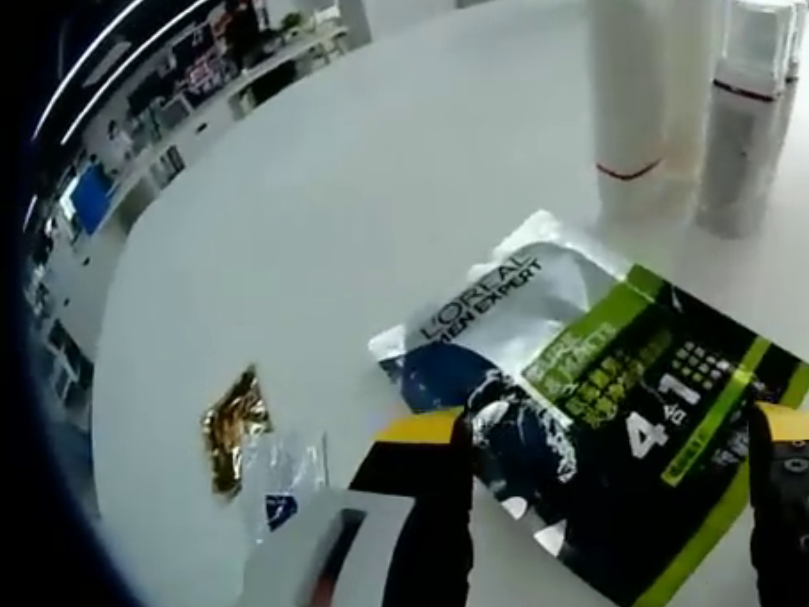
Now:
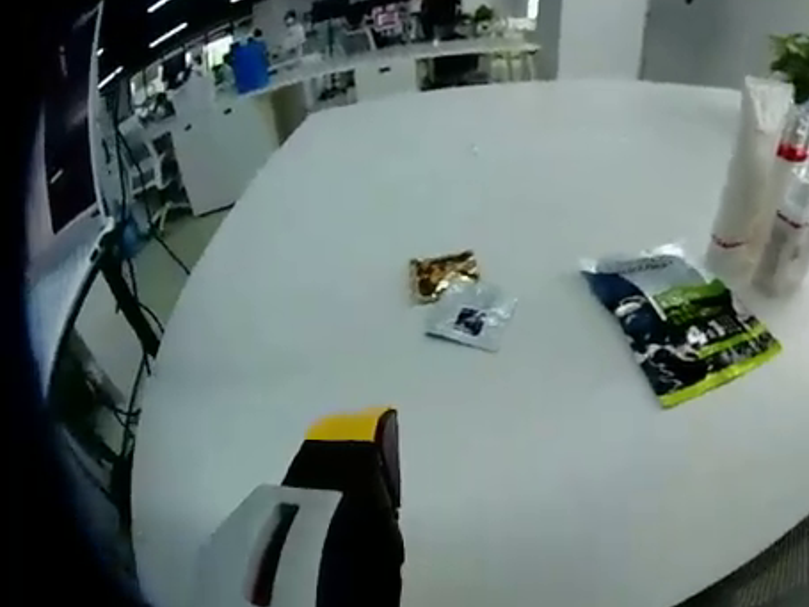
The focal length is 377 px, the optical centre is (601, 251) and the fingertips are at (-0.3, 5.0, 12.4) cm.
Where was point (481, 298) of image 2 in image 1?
[278, 468]
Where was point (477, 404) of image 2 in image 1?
out of view
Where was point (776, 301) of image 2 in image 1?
[743, 243]
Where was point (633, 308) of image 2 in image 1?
[497, 416]
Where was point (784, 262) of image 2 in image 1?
[753, 171]
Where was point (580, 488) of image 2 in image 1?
out of view
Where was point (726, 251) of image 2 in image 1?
[630, 184]
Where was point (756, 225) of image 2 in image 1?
[674, 121]
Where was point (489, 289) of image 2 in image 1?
[285, 443]
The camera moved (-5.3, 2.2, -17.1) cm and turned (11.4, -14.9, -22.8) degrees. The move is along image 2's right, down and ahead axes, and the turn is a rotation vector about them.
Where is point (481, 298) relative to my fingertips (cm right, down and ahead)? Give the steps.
Match in image 1: (278, 468)
Lens distortion: too large to triangulate
Depth ~ 30.1 cm
Right of the camera ~ -10.0 cm
Down from the camera ~ 3.9 cm
From the fingertips = (right, down, depth) - fingertips = (-10.0, 3.9, 30.1) - (-0.3, 5.0, 12.4) = (-9.7, -1.1, 17.7) cm
Would the fingertips close on that exact spot? no
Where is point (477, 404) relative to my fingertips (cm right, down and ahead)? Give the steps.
Match in image 1: out of view, so can't triangulate
Depth ~ 22.1 cm
Right of the camera ~ -8.1 cm
Down from the camera ~ 10.0 cm
From the fingertips = (right, down, depth) - fingertips = (-8.1, 10.0, 22.1) - (-0.3, 5.0, 12.4) = (-7.8, 5.0, 9.7) cm
Would the fingertips close on that exact spot? no
